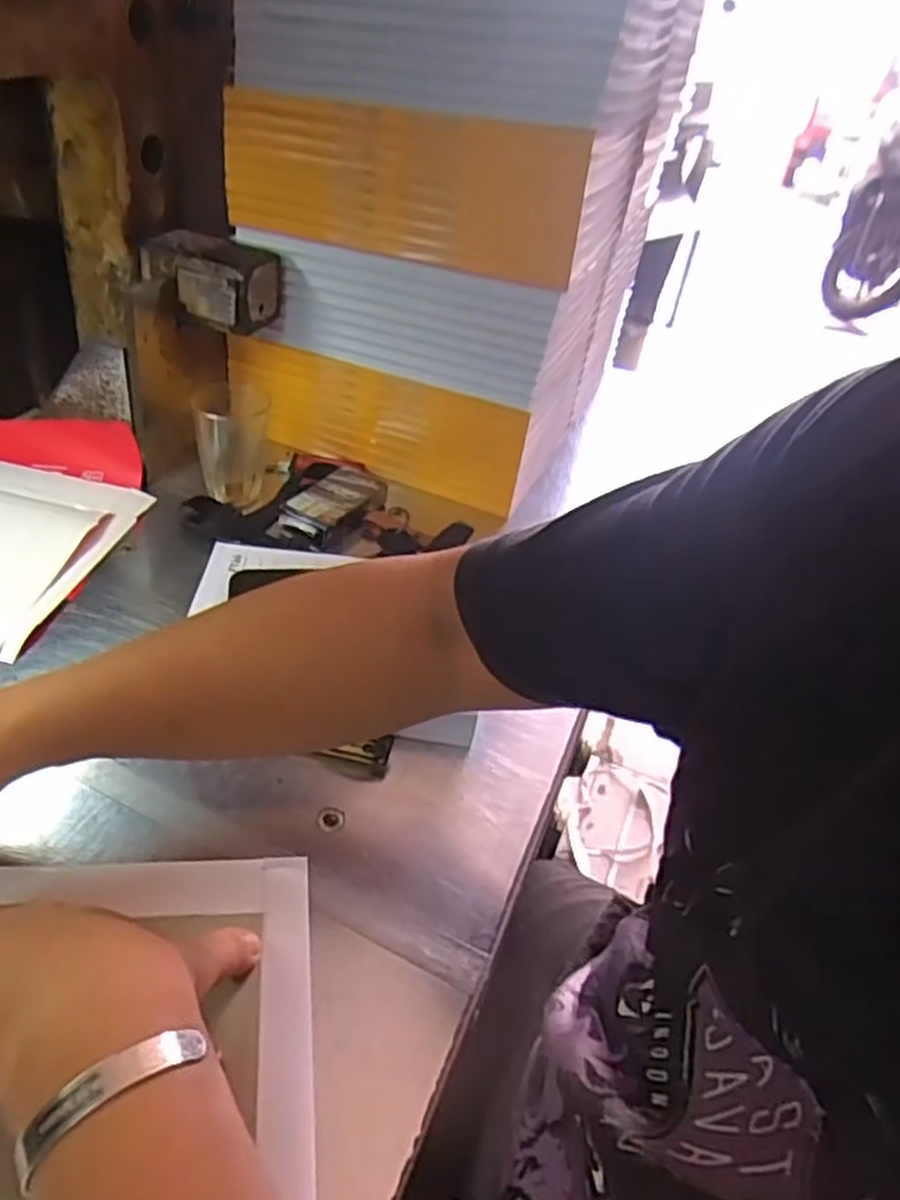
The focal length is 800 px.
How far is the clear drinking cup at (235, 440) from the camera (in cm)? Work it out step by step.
Edge pixels: (231, 387), (227, 504)
Actual span ≈ 10.6 cm
Span in pixels = √((231 − 227)² + (504 − 387)²) = 117 px
Distance from the camera = focal length × actual span ÷ span in pixels = 800 × 10.6 ÷ 117 = 72.5 cm
